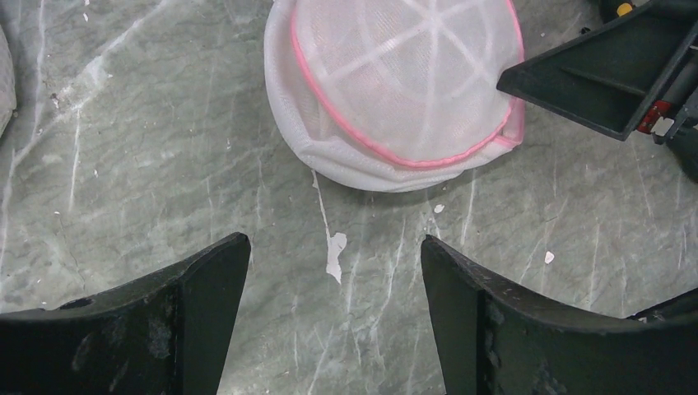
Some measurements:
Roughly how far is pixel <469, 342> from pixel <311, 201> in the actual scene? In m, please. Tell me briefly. Just about 0.159 meters.
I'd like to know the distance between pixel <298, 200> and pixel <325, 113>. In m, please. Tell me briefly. approx 0.066 meters
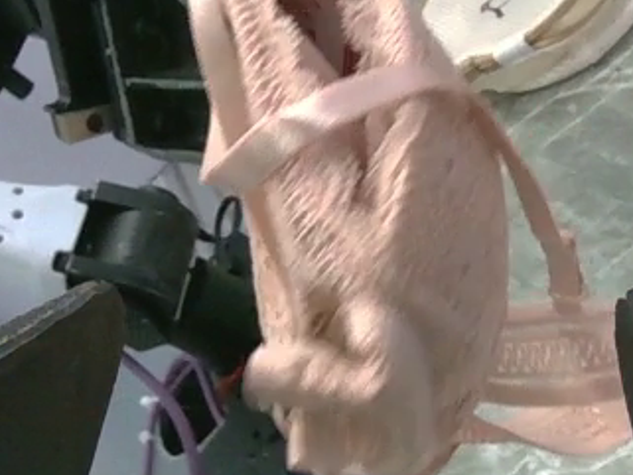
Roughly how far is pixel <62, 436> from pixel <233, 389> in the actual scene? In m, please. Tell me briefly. Just about 0.476 meters.
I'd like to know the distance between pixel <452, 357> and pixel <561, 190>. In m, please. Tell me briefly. approx 0.347 meters
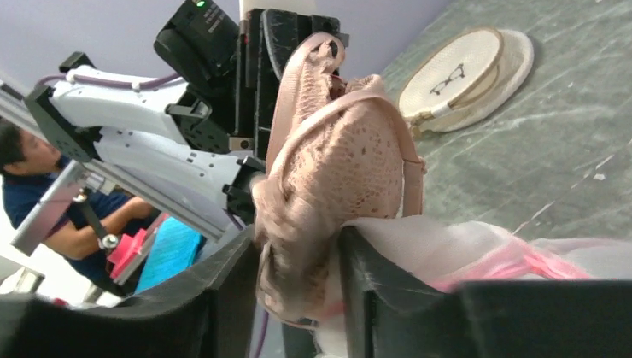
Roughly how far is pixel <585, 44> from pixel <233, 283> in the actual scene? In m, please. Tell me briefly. Just about 0.468 meters.
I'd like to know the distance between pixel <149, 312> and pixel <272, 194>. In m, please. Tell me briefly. approx 0.078 meters
